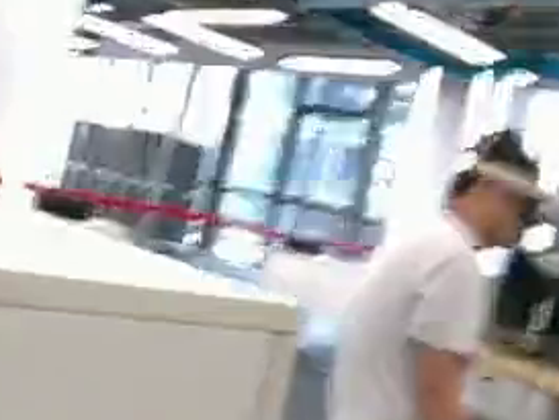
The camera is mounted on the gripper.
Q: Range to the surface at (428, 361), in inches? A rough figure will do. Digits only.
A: 58
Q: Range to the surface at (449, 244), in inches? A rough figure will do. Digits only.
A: 59
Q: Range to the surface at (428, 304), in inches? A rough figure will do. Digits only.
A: 59
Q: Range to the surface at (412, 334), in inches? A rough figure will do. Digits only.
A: 59
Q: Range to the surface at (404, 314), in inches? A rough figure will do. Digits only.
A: 60
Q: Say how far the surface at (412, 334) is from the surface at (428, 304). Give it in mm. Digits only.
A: 59
